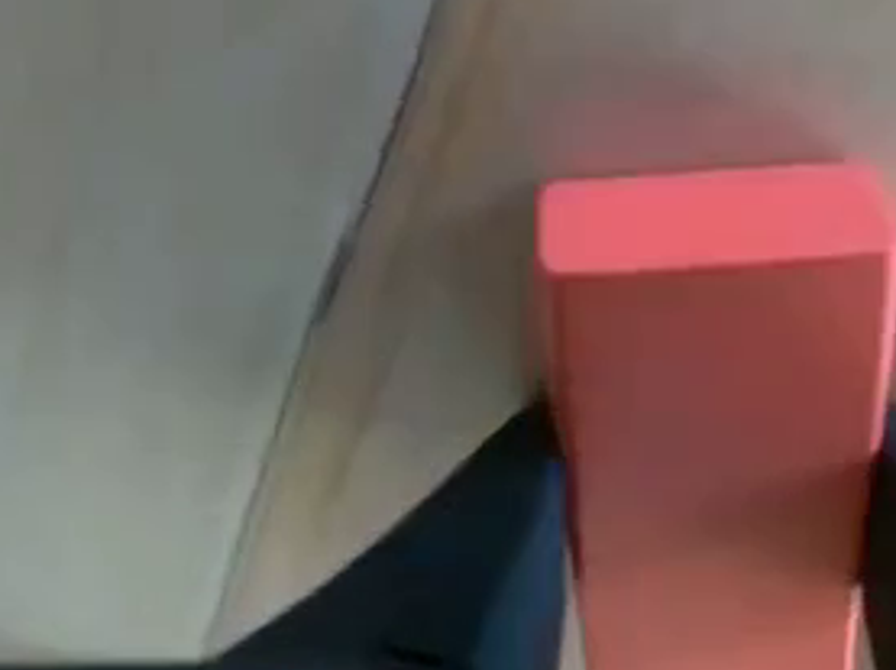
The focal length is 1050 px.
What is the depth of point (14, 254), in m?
0.092
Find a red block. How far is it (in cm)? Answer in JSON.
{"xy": [719, 270], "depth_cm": 8.2}
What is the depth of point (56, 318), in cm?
9.6
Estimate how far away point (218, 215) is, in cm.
9.1
